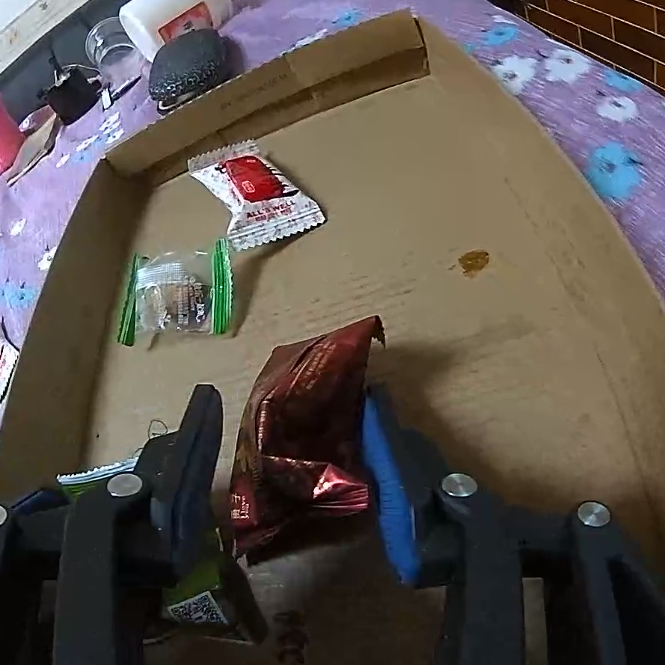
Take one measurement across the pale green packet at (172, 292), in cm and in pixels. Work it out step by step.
Real span ≈ 3.3 cm
Opposite edges: (168, 253), (177, 329)
Apparent span = √((177 − 168)² + (329 − 253)²) = 77 px
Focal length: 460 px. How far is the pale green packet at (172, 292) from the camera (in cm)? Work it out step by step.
Depth = focal length × real span ÷ apparent span = 460 × 3.3 ÷ 77 = 19.7 cm
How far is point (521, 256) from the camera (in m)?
0.139
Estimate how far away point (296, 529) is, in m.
0.116
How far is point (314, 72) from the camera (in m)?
0.240
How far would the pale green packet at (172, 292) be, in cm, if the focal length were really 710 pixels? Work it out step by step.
Depth = focal length × real span ÷ apparent span = 710 × 3.3 ÷ 77 = 30.4 cm
